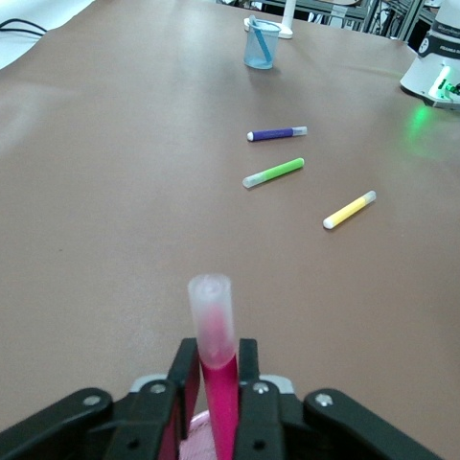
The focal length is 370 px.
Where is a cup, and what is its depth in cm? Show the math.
Position in the image: (263, 35)
Endpoints: (256, 68), (265, 21)
Size in pixels = √((265 - 256)² + (68 - 21)²) = 48 px
Physical size ≈ 13.1 cm
Distance from the camera = focal length · physical size / size in pixels = 370 · 13.1 / 48 = 101.0 cm
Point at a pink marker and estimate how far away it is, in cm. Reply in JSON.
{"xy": [210, 289], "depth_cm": 13.0}
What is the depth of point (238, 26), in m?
1.282
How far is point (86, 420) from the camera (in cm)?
10.3
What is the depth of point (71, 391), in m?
0.297
